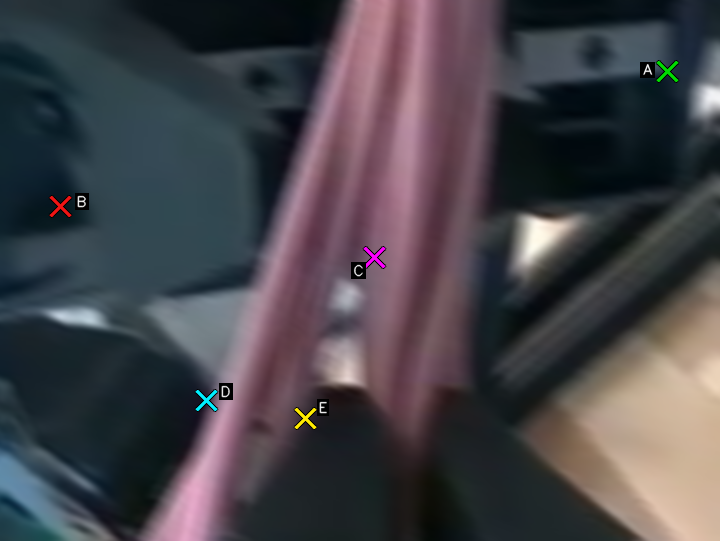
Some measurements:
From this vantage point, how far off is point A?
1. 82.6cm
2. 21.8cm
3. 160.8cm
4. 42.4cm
2. 21.8cm
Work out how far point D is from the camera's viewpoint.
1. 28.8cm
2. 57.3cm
2. 57.3cm
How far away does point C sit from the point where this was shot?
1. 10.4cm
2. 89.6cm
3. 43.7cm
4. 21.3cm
1. 10.4cm
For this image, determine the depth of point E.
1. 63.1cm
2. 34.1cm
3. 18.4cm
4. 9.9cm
4. 9.9cm
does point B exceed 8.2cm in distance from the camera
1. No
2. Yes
2. Yes
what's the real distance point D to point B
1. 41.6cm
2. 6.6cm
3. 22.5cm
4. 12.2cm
1. 41.6cm
